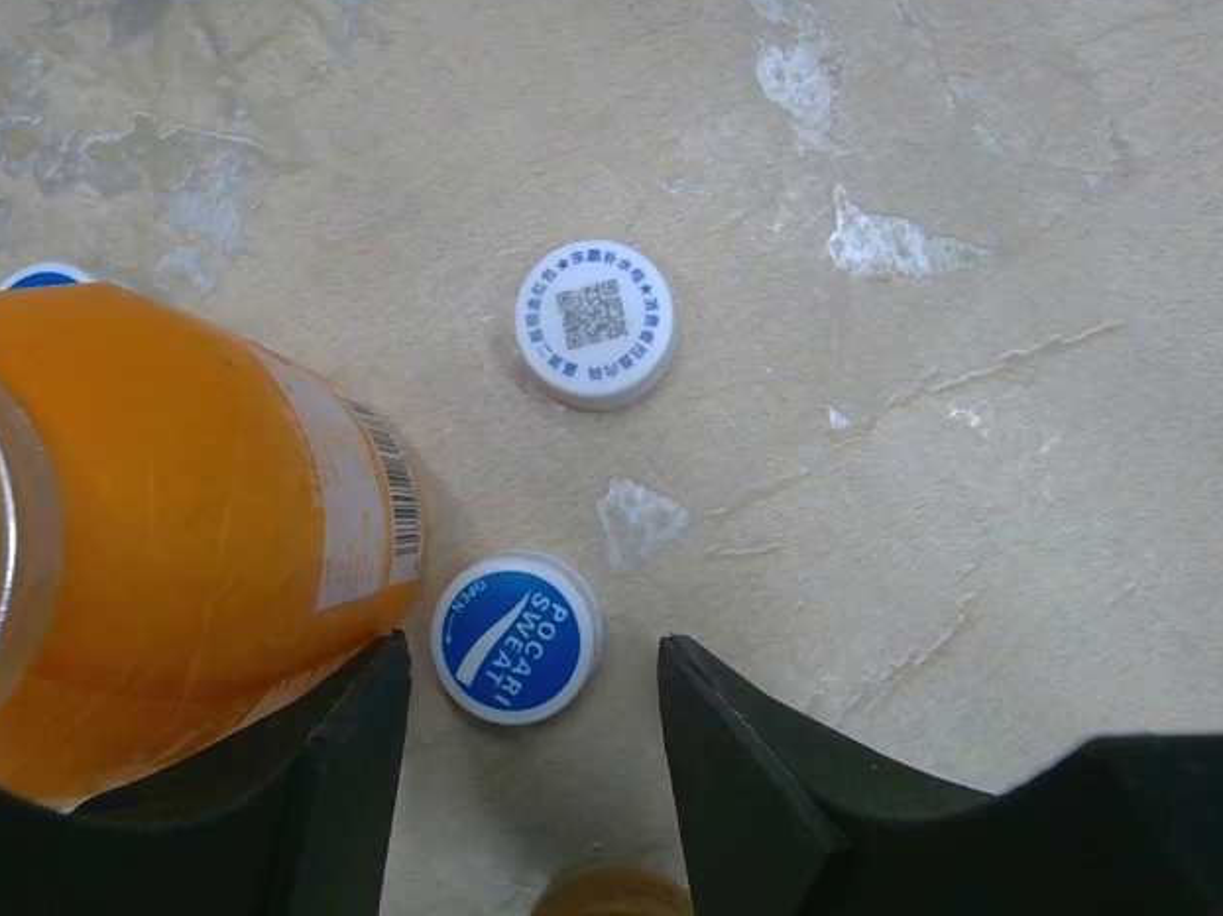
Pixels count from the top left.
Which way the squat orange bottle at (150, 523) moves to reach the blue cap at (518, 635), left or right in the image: right.
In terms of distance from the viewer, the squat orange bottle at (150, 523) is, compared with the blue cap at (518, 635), closer.
